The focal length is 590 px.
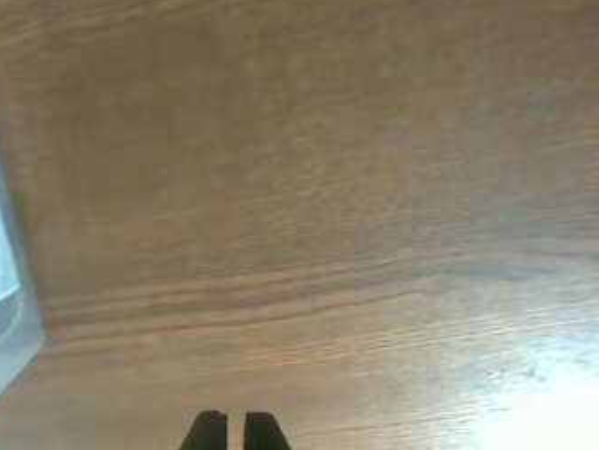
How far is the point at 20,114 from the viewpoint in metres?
0.313

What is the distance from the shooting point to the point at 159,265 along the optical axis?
0.327 metres

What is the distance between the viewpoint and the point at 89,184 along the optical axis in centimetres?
32.0

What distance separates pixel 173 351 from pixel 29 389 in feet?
0.305

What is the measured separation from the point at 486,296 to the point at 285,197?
4.87 inches

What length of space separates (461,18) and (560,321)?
0.172 meters

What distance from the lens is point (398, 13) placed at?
31.2 centimetres

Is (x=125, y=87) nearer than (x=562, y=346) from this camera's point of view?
Yes

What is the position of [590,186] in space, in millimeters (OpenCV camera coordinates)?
(153, -21, 328)

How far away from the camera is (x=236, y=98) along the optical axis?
316 mm

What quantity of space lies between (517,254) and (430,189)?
59 millimetres

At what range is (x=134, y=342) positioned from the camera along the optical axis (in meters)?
0.333

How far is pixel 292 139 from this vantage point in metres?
0.320

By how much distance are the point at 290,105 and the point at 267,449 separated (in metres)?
0.257

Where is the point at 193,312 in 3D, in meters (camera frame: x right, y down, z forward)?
(-0.061, 0.050, 0.332)

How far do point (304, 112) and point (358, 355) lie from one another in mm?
140

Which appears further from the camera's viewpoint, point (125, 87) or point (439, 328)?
point (439, 328)

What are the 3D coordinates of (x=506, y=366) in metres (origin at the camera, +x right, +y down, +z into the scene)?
(0.115, 0.079, 0.341)

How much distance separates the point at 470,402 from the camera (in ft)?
1.126

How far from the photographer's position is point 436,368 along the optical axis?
13.37 inches

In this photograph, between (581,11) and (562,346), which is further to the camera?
(562,346)
